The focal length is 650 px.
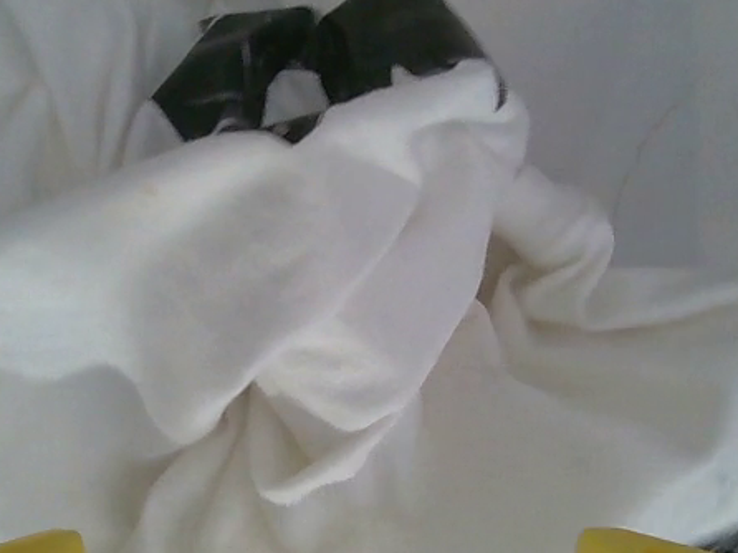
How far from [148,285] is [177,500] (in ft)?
0.220

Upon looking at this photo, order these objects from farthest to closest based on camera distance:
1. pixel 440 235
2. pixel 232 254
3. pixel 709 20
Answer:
pixel 709 20, pixel 440 235, pixel 232 254

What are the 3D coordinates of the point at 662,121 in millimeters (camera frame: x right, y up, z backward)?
(186, 98, -434)

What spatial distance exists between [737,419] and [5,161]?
0.748 ft

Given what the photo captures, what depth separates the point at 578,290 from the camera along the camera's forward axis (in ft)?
0.733

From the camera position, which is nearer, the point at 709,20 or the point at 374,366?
the point at 374,366

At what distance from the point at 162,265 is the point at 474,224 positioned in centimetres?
8.0

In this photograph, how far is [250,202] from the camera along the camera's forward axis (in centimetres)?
14.2

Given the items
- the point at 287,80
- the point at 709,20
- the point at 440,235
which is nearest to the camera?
the point at 440,235

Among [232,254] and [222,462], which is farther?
[222,462]

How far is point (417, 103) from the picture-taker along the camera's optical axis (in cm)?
15.1

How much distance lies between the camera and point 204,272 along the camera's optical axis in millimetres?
146

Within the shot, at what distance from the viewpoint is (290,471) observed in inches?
6.52

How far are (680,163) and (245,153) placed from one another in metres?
0.394

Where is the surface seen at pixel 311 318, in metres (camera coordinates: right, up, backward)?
(-0.013, -0.010, -0.147)

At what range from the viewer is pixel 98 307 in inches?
5.80

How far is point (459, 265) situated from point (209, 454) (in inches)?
3.41

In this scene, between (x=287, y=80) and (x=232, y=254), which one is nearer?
(x=232, y=254)

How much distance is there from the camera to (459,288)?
0.172m

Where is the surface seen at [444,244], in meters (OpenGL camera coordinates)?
(0.019, 0.008, -0.168)

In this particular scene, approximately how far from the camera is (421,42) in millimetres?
180

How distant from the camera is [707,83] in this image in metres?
0.470

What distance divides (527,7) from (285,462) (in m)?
0.274
